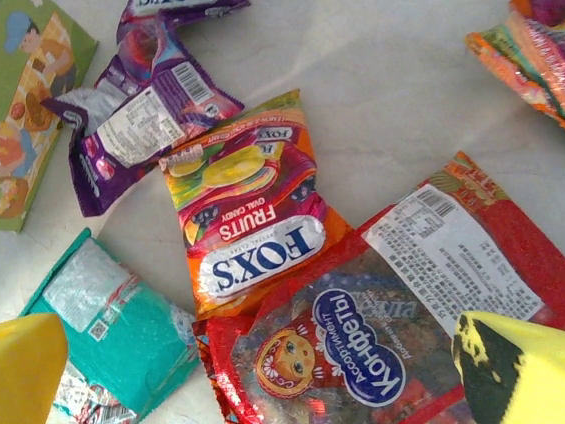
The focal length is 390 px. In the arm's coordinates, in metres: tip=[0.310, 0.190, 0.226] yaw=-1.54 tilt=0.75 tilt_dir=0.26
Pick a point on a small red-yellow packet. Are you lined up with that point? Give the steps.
Small red-yellow packet: at (527, 43)
Going straight down, the gripper lands at: (312, 309)
Gap right in the picture ≈ 0.144 m
Gap up in the picture ≈ 0.158 m
Picture right, in the arm's axes = (cos(yaw), sin(yaw)) = (cos(-1.54), sin(-1.54)) = (0.031, -1.000)
Picture up, in the arm's axes = (-sin(yaw), cos(yaw)) = (1.000, 0.031)
Move = gap right × picture right + gap up × picture up = 0.144 × (0.031, -1.000) + 0.158 × (1.000, 0.031) = (0.162, -0.139) m
New position = tip + move = (0.310, 0.190) + (0.162, -0.139) = (0.472, 0.051) m
Distance to move = √(0.162² + (-0.139)²) = 0.213 m
Lined up (within 0.02 m)? 0.213 ≥ 0.02, so no
